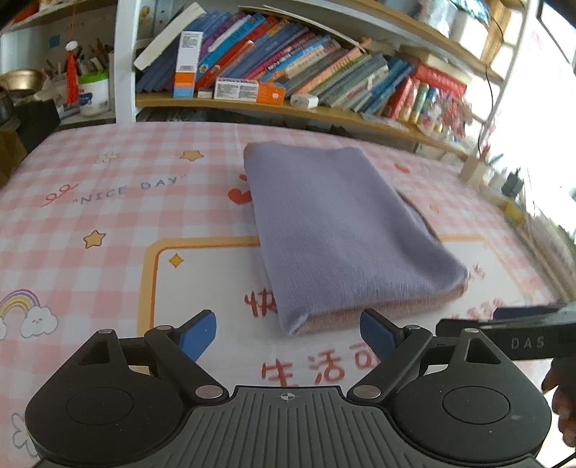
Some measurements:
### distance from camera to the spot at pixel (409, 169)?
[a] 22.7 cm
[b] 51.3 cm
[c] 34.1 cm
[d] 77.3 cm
b

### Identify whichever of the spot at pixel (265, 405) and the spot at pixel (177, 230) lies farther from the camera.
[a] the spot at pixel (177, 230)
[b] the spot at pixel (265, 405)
a

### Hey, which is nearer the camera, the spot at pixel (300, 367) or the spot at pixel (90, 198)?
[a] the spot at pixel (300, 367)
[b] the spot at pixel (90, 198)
a

